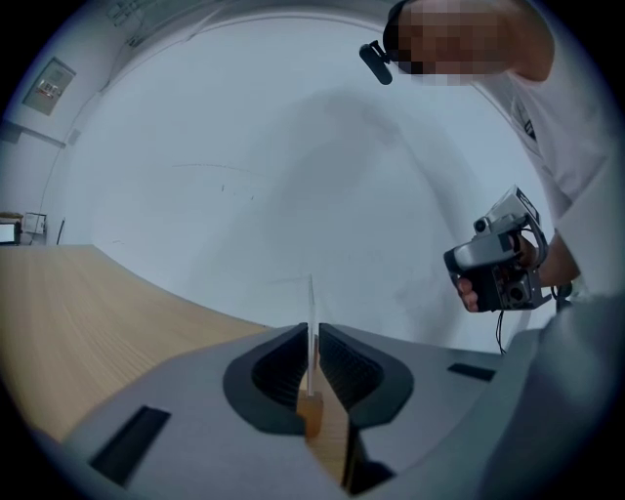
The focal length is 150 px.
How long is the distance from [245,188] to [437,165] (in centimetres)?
47.3

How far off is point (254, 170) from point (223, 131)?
5.74 inches

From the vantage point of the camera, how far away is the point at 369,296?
0.289 m

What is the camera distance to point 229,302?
27.2cm

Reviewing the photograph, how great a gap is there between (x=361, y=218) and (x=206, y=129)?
1.392ft

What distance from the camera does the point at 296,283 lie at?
278mm

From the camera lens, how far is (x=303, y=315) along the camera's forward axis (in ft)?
0.925

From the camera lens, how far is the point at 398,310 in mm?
295

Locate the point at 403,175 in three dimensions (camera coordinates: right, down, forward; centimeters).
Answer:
(20.7, -17.1, 28.3)

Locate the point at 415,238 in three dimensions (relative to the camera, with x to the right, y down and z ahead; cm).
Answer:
(23.0, -2.6, 29.0)

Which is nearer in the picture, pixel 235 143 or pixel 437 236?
pixel 235 143

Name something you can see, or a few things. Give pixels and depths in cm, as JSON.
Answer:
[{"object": "card", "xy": [311, 292], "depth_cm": 28.1}]

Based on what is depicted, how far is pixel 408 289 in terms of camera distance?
29.5cm

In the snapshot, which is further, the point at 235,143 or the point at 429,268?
the point at 429,268

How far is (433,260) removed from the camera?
0.296 metres

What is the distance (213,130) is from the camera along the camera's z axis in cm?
25.2

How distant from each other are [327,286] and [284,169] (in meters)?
0.247
